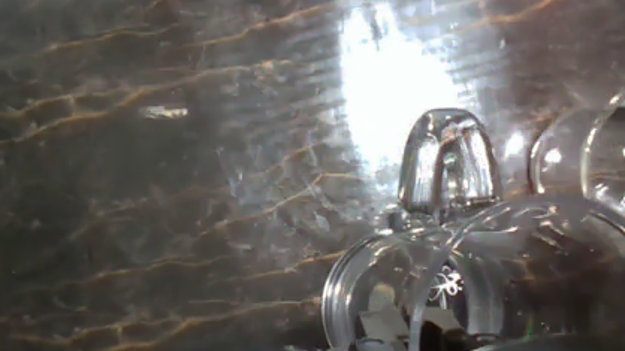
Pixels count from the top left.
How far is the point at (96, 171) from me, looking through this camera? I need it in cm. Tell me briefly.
The camera is separated from the point at (96, 171) by 42.9 centimeters.
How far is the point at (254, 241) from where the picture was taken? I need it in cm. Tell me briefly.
The distance between the lens and the point at (254, 241) is 41.0 centimeters.
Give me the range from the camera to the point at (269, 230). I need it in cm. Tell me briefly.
The point at (269, 230) sits 40.7 centimeters from the camera.
